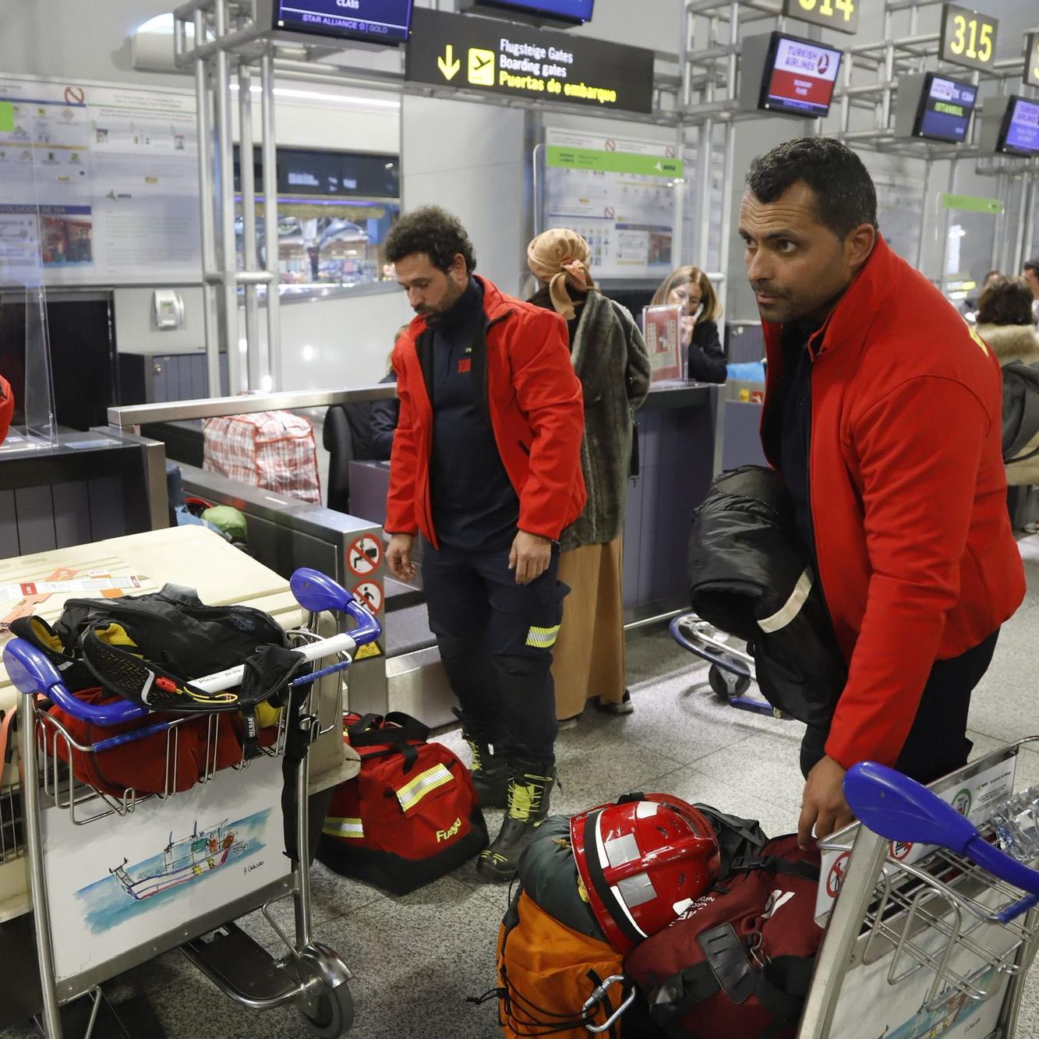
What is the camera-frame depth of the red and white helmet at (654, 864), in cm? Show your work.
Opposite edges: (574, 815), (627, 955)
True size across the line of sight ~ 28.4 cm
Size in pixels = sqrt((627 - 574)**2 + (955 - 815)**2) = 150 px
Focal length ~ 1030 px
Distance from the camera = focal length * true size / size in pixels = 1030 * 28.4 / 150 = 195.0 cm
